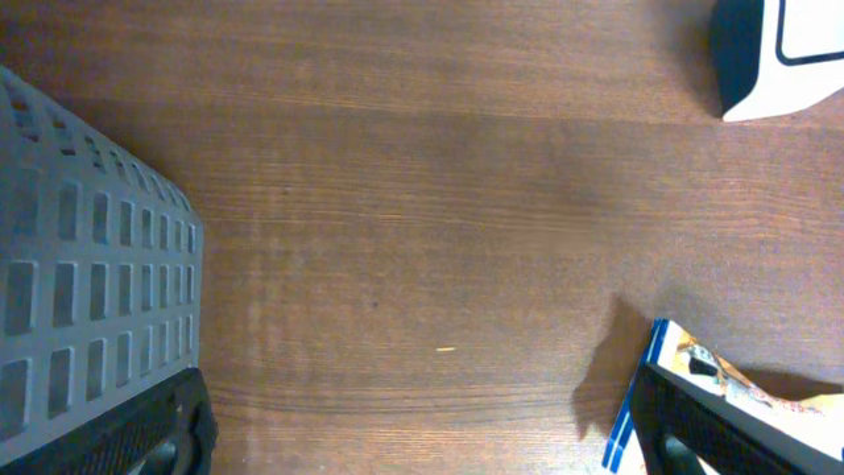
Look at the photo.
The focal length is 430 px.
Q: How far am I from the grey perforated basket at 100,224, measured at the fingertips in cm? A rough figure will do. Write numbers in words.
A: Nineteen centimetres.
